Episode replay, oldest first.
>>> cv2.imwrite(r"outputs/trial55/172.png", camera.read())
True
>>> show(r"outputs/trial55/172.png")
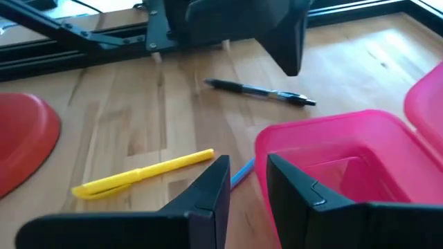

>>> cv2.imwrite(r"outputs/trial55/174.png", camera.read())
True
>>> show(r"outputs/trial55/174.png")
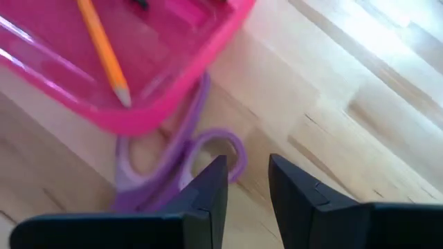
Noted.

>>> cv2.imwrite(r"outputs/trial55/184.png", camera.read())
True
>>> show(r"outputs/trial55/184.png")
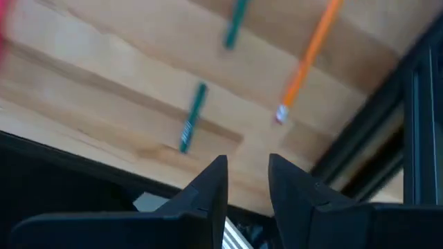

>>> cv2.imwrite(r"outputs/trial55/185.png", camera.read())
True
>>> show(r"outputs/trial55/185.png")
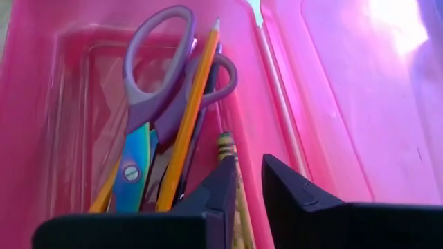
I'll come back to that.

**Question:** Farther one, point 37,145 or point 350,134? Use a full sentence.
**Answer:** In this photo, of point 37,145 and point 350,134, the more distant one is point 350,134.

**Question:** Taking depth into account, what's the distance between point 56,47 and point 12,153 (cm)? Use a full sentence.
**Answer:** From point 56,47 to point 12,153 it is 7.6 centimeters.

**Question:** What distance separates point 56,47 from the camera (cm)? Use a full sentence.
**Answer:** Point 56,47 lies at roughly 15.3 centimeters from the camera.

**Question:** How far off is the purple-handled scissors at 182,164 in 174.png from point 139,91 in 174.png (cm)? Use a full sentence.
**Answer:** Taking depth into account, point 139,91 in 174.png and the purple-handled scissors at 182,164 in 174.png are 5.1 centimeters apart.

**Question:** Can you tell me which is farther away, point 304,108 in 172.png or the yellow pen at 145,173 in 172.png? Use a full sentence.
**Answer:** Between point 304,108 in 172.png and the yellow pen at 145,173 in 172.png, the more distant from the lens is point 304,108 in 172.png.

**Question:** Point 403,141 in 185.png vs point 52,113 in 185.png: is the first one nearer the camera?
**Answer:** no

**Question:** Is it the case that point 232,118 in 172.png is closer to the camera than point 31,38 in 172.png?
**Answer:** yes

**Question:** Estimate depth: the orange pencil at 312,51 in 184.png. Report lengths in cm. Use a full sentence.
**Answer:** The estimated depth of the orange pencil at 312,51 in 184.png from the camera is 18.9 centimeters.

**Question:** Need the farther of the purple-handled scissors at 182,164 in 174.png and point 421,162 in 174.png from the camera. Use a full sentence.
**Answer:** Depth comparison of the purple-handled scissors at 182,164 in 174.png and point 421,162 in 174.png: the farther is point 421,162 in 174.png.

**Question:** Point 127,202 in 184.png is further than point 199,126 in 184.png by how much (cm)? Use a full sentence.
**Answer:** Measured from the camera, point 127,202 in 184.png sits behind point 199,126 in 184.png by 6.0 centimeters.

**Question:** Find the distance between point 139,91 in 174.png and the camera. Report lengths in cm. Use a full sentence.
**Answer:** The z-distance from the camera to point 139,91 in 174.png is 13.4 centimeters.

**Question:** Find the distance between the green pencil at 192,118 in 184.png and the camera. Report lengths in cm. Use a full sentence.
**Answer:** The picture puts the green pencil at 192,118 in 184.png at a depth of 22.1 centimeters.

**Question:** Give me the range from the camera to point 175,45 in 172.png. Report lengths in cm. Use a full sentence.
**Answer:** The camera sees point 175,45 in 172.png at a depth of 33.6 centimeters.

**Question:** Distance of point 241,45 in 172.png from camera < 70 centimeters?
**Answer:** yes

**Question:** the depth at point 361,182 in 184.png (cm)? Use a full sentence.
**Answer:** Point 361,182 in 184.png has a depth from the camera of 23.9 centimeters.

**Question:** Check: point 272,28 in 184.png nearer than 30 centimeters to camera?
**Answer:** yes

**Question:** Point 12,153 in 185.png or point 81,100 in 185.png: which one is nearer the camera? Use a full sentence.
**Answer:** Of point 81,100 in 185.png and point 12,153 in 185.png, the one nearer the lens is point 12,153 in 185.png.

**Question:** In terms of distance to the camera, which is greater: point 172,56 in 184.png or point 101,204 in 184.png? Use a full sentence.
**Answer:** Of the two, point 172,56 in 184.png and point 101,204 in 184.png, the farther is point 101,204 in 184.png.

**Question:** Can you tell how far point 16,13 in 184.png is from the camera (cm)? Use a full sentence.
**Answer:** The z-distance from the camera to point 16,13 in 184.png is 17.3 centimeters.

